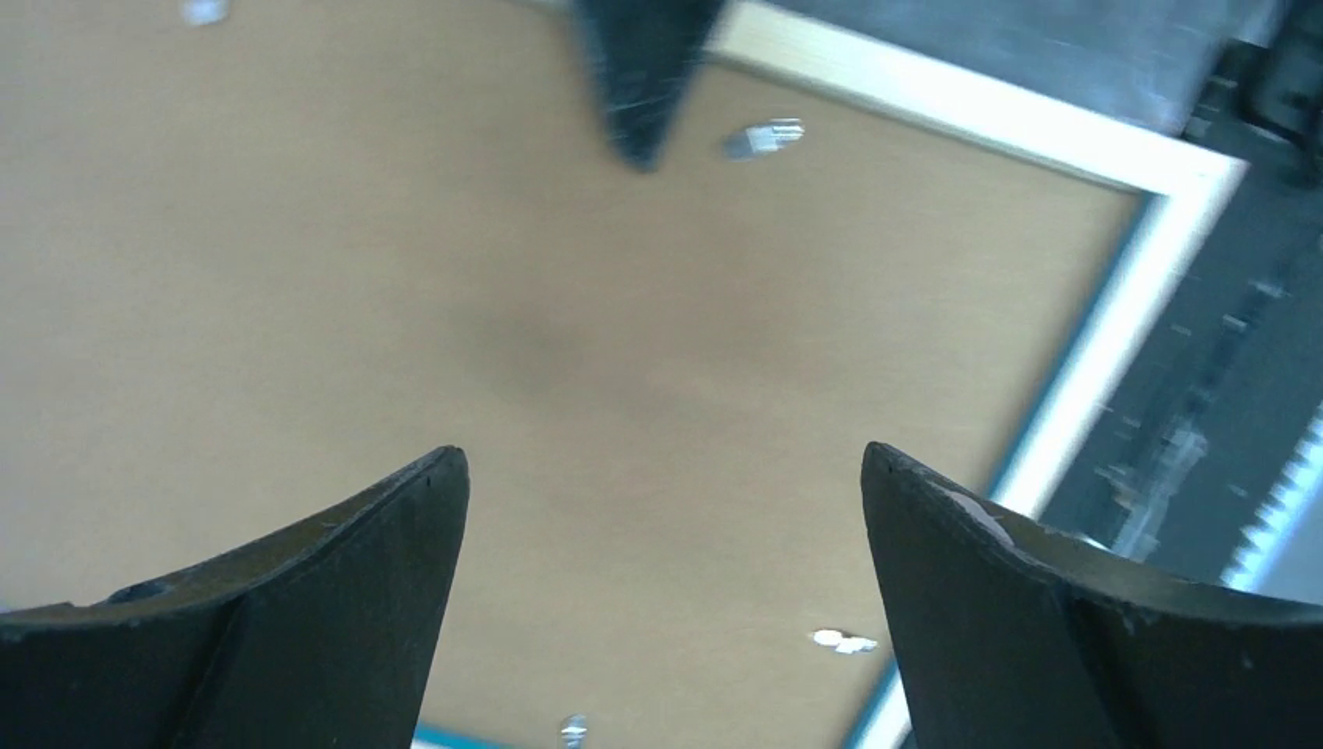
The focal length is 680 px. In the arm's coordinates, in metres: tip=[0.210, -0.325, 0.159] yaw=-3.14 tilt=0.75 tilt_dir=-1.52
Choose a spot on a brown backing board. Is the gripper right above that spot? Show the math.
Brown backing board: pixel (347, 264)
Spot straight below the gripper: (678, 395)
Gap right in the image ≈ -0.119 m
Gap up in the image ≈ 0.047 m
Image right, in the arm's axes = (cos(yaw), sin(yaw)) = (cos(-3.14), sin(-3.14)) = (-1.000, -0.002)
Image up, in the arm's axes = (-sin(yaw), cos(yaw)) = (0.002, -1.000)
Move = gap right * image right + gap up * image up = -0.119 * (-1.000, -0.002) + 0.047 * (0.002, -1.000) = (0.119, -0.047) m
Target = tip + move = (0.210, -0.325) + (0.119, -0.047) = (0.329, -0.372) m
Length of the move = sqrt(0.119^2 + (-0.047)^2) = 0.128 m
Lined up (within 0.02 m)? 0.128 >= 0.02, so no
